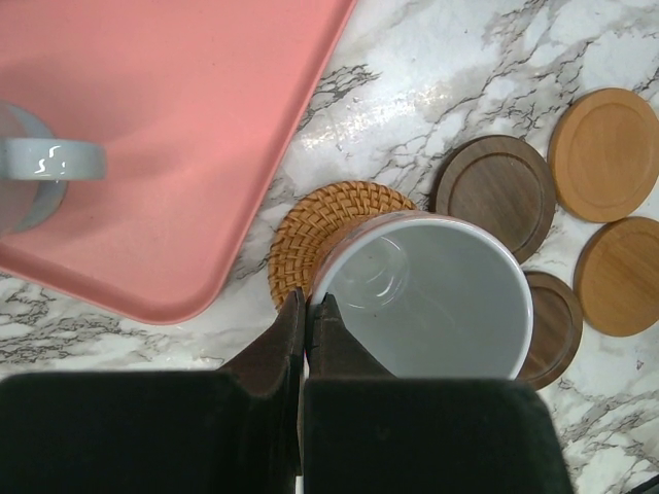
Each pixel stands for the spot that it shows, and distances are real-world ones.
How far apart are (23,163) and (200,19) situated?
0.417 ft

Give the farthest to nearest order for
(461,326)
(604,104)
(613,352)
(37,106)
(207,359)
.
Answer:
(613,352), (604,104), (207,359), (37,106), (461,326)

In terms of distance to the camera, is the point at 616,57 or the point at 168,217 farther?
the point at 616,57

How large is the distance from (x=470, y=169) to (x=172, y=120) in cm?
17.7

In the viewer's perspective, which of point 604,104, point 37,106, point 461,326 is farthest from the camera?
point 604,104

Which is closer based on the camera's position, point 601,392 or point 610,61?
point 610,61

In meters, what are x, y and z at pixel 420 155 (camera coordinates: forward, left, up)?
(0.250, -0.055, 0.060)

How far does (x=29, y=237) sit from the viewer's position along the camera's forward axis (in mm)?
208

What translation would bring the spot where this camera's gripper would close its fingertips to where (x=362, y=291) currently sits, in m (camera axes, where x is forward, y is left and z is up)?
(0.072, -0.023, -0.003)

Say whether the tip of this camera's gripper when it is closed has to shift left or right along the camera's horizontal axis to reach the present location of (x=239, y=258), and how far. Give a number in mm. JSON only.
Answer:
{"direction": "left", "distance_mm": 48}

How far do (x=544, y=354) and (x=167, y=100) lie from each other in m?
0.295

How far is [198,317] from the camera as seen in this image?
0.236 m

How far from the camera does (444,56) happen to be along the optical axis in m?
0.244

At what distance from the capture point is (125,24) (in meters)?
0.203

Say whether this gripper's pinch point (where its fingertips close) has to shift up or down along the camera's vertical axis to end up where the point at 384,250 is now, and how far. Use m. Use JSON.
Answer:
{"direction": "up", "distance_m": 0.019}

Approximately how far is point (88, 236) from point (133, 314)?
0.048 m

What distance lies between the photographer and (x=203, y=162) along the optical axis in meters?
0.221

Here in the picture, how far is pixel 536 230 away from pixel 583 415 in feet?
0.525

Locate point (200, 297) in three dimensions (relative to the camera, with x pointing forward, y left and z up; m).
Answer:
(0.230, 0.076, -0.026)

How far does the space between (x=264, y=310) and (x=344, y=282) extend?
0.056 metres

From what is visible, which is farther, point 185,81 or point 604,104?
point 604,104

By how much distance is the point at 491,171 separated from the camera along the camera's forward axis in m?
0.255

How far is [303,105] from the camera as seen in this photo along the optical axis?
0.715ft

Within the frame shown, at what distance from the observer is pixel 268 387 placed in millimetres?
67

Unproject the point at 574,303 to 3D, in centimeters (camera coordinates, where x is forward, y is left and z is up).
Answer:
(28.5, -17.2, -3.6)

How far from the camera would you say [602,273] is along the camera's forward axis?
0.287m

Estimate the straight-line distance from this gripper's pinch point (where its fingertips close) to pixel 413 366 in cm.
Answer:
6.1
